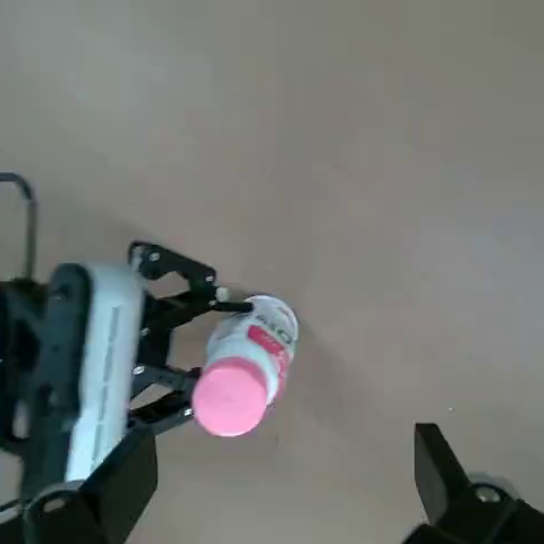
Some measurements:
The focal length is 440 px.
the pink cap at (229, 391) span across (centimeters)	3.8
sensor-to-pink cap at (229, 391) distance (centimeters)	22.6
